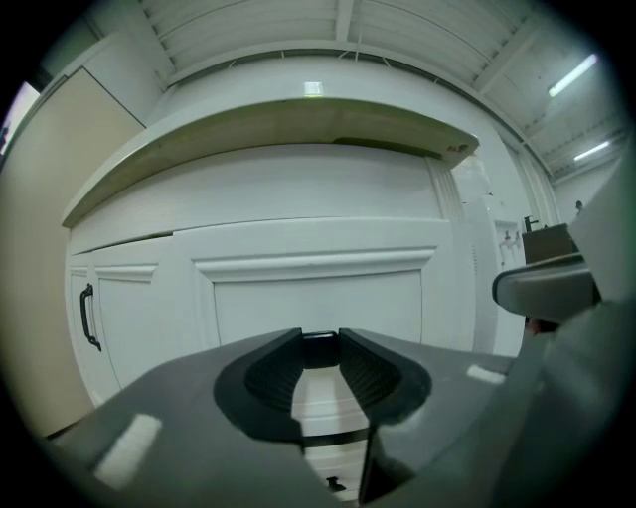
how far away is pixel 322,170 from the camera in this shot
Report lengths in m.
0.640 m
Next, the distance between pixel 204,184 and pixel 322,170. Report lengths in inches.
23.6 in
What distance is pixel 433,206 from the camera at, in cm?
65.0 cm
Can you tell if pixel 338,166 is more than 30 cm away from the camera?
Yes
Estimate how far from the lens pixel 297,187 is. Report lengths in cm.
62.4 cm
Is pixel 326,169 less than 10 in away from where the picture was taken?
No
